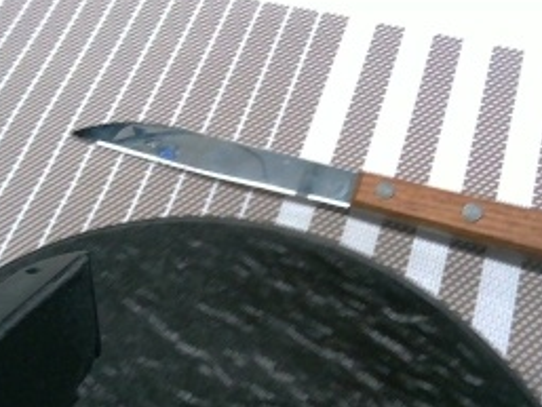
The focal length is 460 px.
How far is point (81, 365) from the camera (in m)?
0.08
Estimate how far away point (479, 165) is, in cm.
15.6
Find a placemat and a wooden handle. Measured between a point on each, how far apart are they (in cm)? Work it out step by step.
Placemat: pixel (412, 104), depth ~ 16.7 cm
Wooden handle: pixel (532, 233), depth ~ 13.5 cm
Offset in the image plane ~ 5.4 cm
Depth offset = 16.7 - 13.5 = 3.2 cm
Straight-line distance = sqrt(offset in the image plane**2 + depth offset**2) = sqrt(5.4**2 + 3.2**2) = 6.3 cm
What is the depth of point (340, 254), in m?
0.12
